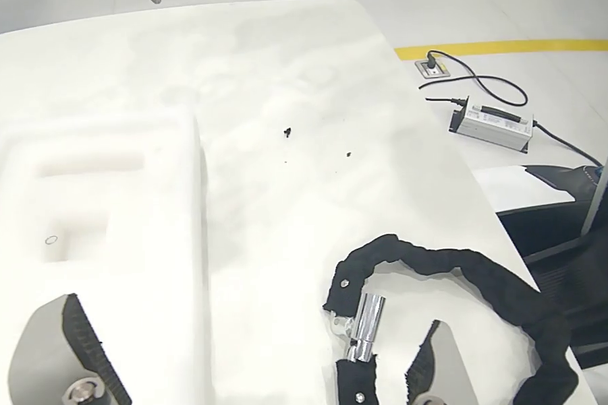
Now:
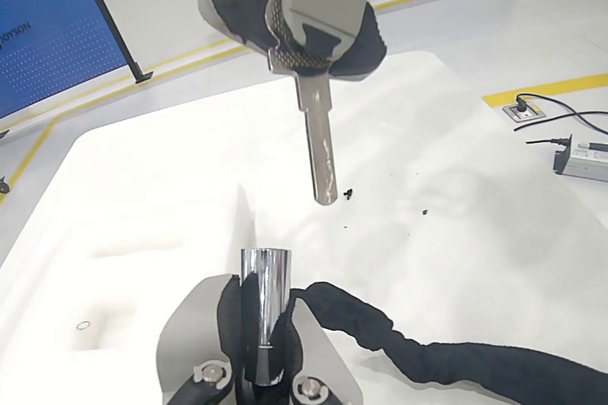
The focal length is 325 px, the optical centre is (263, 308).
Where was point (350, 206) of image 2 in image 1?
[289, 143]
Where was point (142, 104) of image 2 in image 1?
[35, 3]
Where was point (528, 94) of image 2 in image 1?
[438, 51]
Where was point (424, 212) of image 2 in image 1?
[348, 154]
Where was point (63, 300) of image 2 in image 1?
[20, 217]
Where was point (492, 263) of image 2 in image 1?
[396, 199]
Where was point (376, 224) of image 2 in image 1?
[311, 161]
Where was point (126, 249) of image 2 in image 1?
[79, 169]
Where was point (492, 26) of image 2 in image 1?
out of view
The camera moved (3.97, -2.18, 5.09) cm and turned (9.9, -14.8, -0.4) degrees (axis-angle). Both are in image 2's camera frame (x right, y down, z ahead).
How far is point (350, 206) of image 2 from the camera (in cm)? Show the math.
Same point in image 1: (289, 143)
Lens distortion: small
With the camera's turn undone = (289, 143) rotated by (-9.9, 14.8, 0.4) degrees = (373, 202)
Disparity in x = 373 − 350 = 23 px
Pixels from centre = 373 − 263 = 110 px
Depth = (focal length × move right − pixels from centre × move ahead) ÷ disparity = (325 × 3.97 − 110 × 5.09) ÷ 23 = (1290.25 − 559.9) ÷ 23 = 730.35 ÷ 23 = 31.8 cm
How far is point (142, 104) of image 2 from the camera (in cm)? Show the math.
Same point in image 1: (35, 3)
Lens distortion: too large to triangulate
Estimated depth ≈ 233.4 cm
